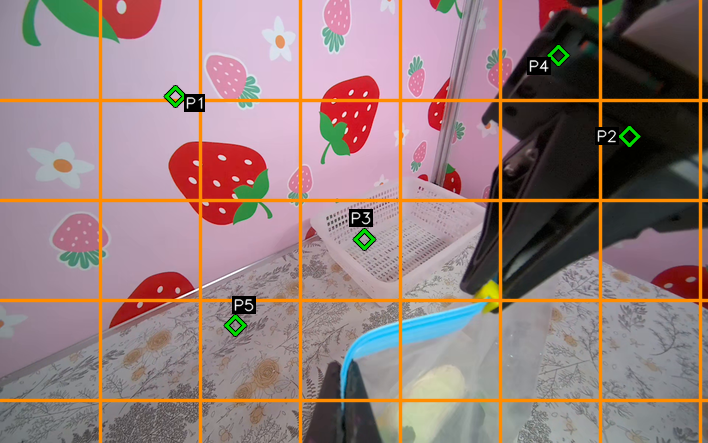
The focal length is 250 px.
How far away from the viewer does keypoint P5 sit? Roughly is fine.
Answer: 48 cm
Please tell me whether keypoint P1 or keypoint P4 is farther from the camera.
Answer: Keypoint P1
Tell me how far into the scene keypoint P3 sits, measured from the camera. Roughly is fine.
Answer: 66 cm
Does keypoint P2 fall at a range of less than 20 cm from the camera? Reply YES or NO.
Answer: YES
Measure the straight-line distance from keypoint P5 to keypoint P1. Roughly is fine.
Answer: 39 cm
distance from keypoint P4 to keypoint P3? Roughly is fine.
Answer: 57 cm
